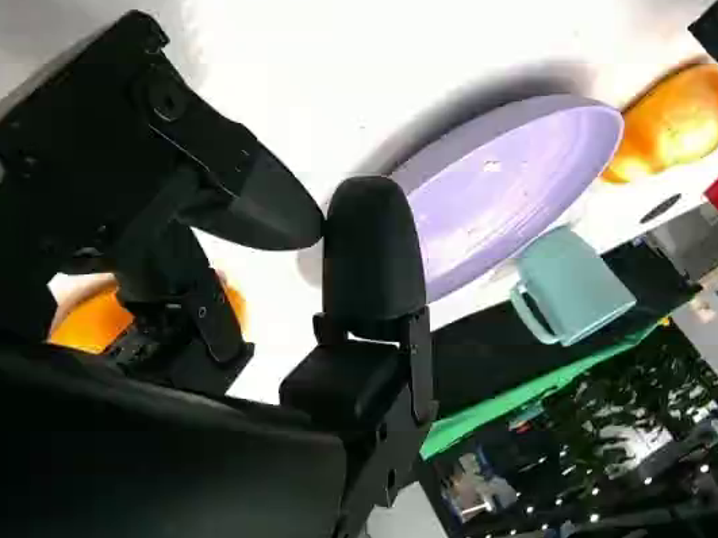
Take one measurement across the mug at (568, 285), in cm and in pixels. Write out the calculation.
Actual size ≈ 9.1 cm
Edges: (525, 322), (600, 259)
Size in the image = √((600 − 525)² + (322 − 259)²) = 98 px
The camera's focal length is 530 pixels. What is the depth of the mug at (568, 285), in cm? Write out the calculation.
Distance = focal length × actual size ÷ size in the image = 530 × 9.1 ÷ 98 = 49.2 cm
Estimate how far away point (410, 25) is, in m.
0.181
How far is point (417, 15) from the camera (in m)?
0.179
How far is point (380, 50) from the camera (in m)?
0.185
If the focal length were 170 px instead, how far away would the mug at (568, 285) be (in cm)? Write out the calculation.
Distance = focal length × actual size ÷ size in the image = 170 × 9.1 ÷ 98 = 15.8 cm
